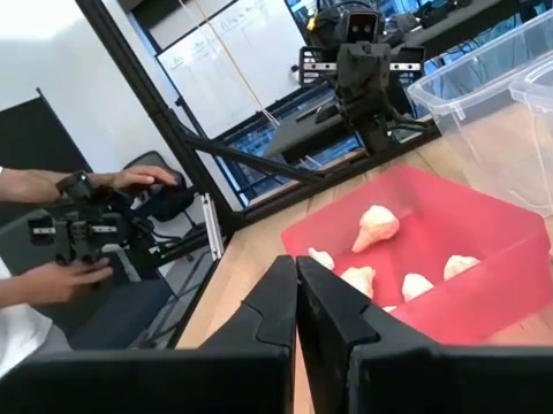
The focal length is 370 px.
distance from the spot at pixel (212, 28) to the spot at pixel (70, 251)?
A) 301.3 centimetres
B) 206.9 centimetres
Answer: A
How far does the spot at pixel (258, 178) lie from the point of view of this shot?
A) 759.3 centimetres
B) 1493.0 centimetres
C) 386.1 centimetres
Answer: C
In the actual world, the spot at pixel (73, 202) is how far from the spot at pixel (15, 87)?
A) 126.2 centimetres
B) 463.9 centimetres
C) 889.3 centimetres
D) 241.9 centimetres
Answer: D
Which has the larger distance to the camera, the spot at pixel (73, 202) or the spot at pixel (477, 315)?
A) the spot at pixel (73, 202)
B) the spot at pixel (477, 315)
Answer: A
